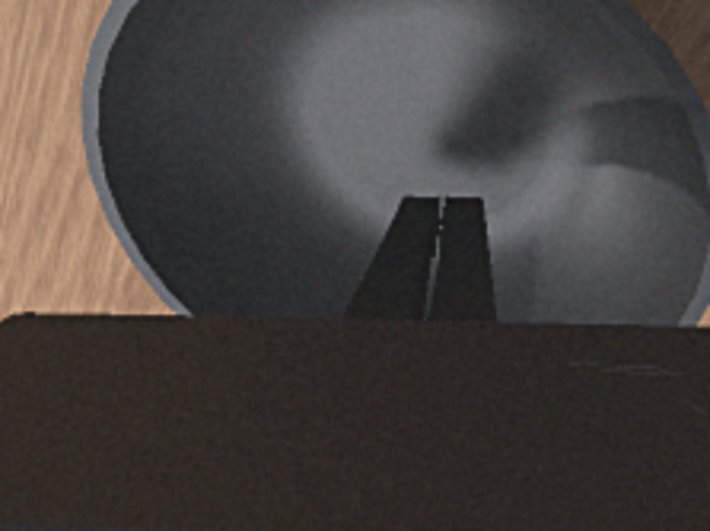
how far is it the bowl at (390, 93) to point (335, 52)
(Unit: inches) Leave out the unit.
0.5
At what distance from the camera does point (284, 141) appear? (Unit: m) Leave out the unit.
0.189
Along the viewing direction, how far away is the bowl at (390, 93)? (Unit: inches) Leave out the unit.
6.9
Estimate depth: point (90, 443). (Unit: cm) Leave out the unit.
8.0
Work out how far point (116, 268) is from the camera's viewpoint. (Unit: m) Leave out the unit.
0.238
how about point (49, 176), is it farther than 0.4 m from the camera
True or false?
False.
